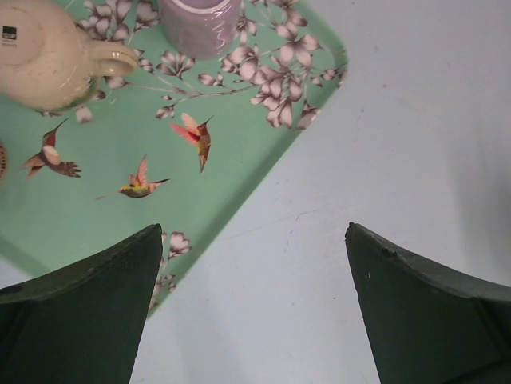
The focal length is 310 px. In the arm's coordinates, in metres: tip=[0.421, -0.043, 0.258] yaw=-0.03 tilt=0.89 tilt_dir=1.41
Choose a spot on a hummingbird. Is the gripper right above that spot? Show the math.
Hummingbird: pixel (196, 134)
Going straight down, the gripper lands at: (226, 208)
Error right in the picture ≈ -0.036 m
Error up in the picture ≈ 0.090 m
Picture right, in the arm's axes = (cos(yaw), sin(yaw)) = (cos(-0.03), sin(-0.03)) = (1.000, -0.030)
Picture up, in the arm's axes = (-sin(yaw), cos(yaw)) = (0.030, 1.000)
Move = error right · picture right + error up · picture up = -0.036 · (1.000, -0.030) + 0.090 · (0.030, 1.000) = (-0.033, 0.091) m
New position = tip + move = (0.421, -0.043) + (-0.033, 0.091) = (0.388, 0.048) m
Length of the move = √((-0.033)² + 0.091²) = 0.097 m
Lined up (within 0.02 m)? 0.097 ≥ 0.02, so no
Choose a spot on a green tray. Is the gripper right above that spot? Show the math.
Green tray: pixel (263, 92)
Going straight down, the gripper lands at: (226, 208)
Error right in the picture ≈ 0.047 m
Error up in the picture ≈ 0.142 m
Picture right, in the arm's axes = (cos(yaw), sin(yaw)) = (cos(-0.03), sin(-0.03)) = (1.000, -0.030)
Picture up, in the arm's axes = (-sin(yaw), cos(yaw)) = (0.030, 1.000)
Move = error right · picture right + error up · picture up = 0.047 · (1.000, -0.030) + 0.142 · (0.030, 1.000) = (0.051, 0.141) m
New position = tip + move = (0.421, -0.043) + (0.051, 0.141) = (0.472, 0.098) m
Length of the move = √(0.051² + 0.141²) = 0.150 m
Lined up (within 0.02 m)? 0.150 ≥ 0.02, so no
